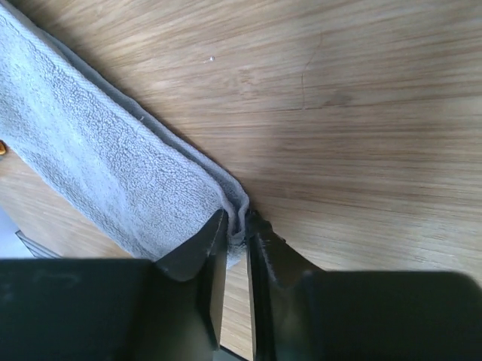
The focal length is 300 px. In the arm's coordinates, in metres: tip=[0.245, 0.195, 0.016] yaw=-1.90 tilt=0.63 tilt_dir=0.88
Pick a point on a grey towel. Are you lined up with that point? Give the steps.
Grey towel: at (136, 180)
Spot straight below the gripper: (236, 215)
Offset right in the image ≈ -0.065 m
Offset up in the image ≈ 0.000 m
Image right, in the arm's axes = (cos(yaw), sin(yaw)) = (cos(-1.90), sin(-1.90)) = (-0.323, -0.946)
Image up, in the arm's axes = (-sin(yaw), cos(yaw)) = (0.946, -0.323)
Move = offset right · image right + offset up · image up = -0.065 · (-0.323, -0.946) + 0.000 · (0.946, -0.323) = (0.021, 0.061) m
New position = tip + move = (0.245, 0.195) + (0.021, 0.061) = (0.266, 0.256) m
Distance to move = √(0.021² + 0.061²) = 0.065 m
Lined up (within 0.02 m)? 0.065 ≥ 0.02, so no
